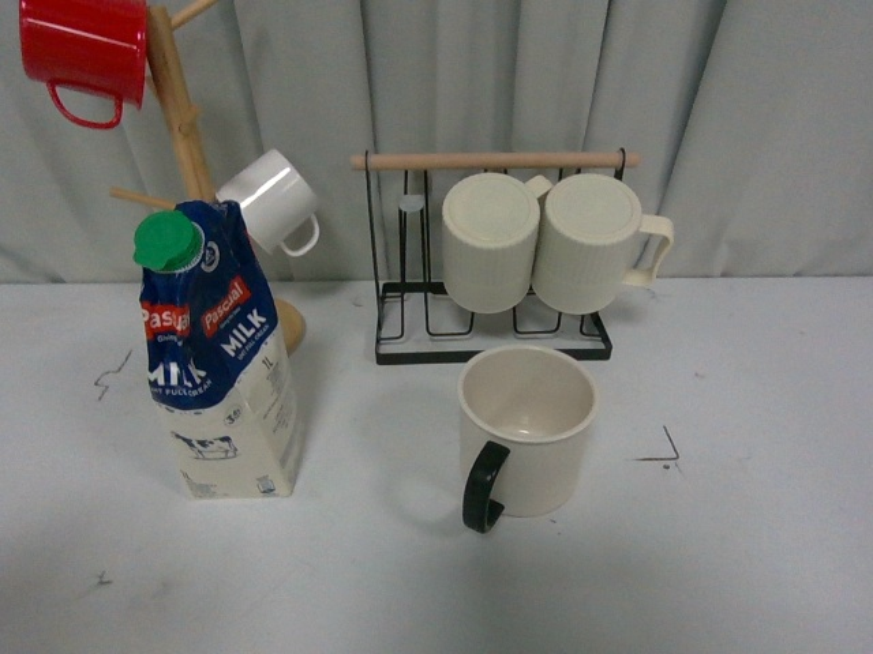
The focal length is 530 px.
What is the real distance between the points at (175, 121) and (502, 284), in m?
0.283
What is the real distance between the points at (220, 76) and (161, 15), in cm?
8.4
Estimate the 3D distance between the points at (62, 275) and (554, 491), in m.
0.598
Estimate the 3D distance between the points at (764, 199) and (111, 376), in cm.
67.0
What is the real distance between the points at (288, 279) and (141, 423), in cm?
30.2
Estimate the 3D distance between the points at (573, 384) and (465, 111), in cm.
27.2
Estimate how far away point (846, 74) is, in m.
0.496
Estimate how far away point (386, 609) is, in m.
0.324
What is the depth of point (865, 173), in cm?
59.3
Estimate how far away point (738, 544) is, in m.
0.363
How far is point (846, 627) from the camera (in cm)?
33.2
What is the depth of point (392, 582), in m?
0.320
